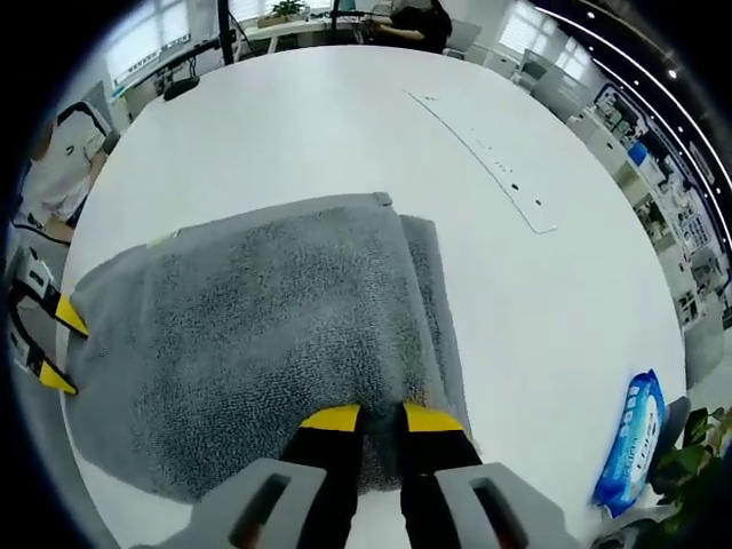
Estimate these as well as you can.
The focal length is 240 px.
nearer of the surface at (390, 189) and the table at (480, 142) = surface at (390, 189)
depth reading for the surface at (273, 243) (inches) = 6
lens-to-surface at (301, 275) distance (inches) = 5
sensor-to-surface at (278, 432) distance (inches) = 4
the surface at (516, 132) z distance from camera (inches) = 12
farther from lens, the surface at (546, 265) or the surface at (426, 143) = surface at (426, 143)
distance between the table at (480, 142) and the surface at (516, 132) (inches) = 6
